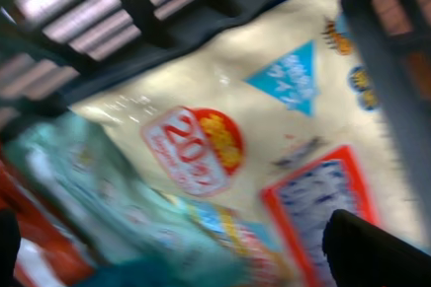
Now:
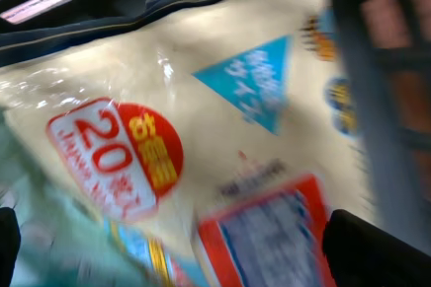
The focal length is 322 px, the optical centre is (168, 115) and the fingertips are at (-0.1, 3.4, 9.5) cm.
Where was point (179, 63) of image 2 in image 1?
[231, 73]
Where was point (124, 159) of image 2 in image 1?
[200, 150]
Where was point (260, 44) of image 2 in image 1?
[291, 50]
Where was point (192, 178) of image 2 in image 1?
[252, 159]
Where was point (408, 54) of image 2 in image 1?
[415, 38]
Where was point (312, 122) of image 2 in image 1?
[341, 104]
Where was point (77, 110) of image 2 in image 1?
[161, 118]
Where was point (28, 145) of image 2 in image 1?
[126, 148]
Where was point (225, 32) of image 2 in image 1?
[263, 44]
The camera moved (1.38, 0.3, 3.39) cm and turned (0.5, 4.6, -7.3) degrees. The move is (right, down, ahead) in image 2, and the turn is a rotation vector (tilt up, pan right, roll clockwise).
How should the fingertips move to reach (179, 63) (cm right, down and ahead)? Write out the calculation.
Same point in image 1: (231, 73)
Lens distortion: small
Without the rotation = (231, 73) rotated by (-0.5, -4.6, 7.3) degrees = (209, 83)
Disparity in x = 209 − 179 = 30 px
Pixels from centre = 209 − 168 = 41 px
Depth = (focal length × move right − pixels from centre × move ahead) ÷ disparity = (322 × 1.38 − 41 × 3.39) ÷ 30 = (444.36 − 138.99) ÷ 30 = 305.37 ÷ 30 = 10.2 cm
Right of the camera = (x − centre x) × depth ÷ focal length = (179 − 168) × 10.2 ÷ 322 = 0.3 cm
Down from the camera = (y − centre y) × depth ÷ focal length = (63 − 115) × 10.2 ÷ 322 = -1.6 cm
Offset = (right, down, depth) − fingertips = (0.3, -1.6, 10.2) − (-0.1, 3.4, 9.5) = (0.4, -5.0, 0.7) cm
Would the fingertips close on that exact spot? no
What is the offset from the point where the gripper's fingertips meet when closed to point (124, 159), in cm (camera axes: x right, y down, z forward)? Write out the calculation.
Same point in image 1: (200, 150)
Lens distortion: small
Without the rotation = (200, 150) rotated by (-0.5, -4.6, 7.3) degrees = (169, 155)
Disparity in x = 169 − 124 = 45 px
Pixels from centre = 169 − 168 = 1 px
Depth = (focal length × move right − pixels from centre × move ahead) ÷ disparity = (322 × 1.38 − 1 × 3.39) ÷ 45 = (444.36 − 3.39) ÷ 45 = 440.97 ÷ 45 = 9.8 cm
Right of the camera = (x − centre x) × depth ÷ focal length = (124 − 168) × 9.8 ÷ 322 = -1.3 cm
Down from the camera = (y − centre y) × depth ÷ focal length = (159 − 115) × 9.8 ÷ 322 = 1.3 cm
Offset = (right, down, depth) − fingertips = (-1.3, 1.3, 9.8) − (-0.1, 3.4, 9.5) = (-1.2, -2.1, 0.3) cm
Would the fingertips close on that exact spot? maybe
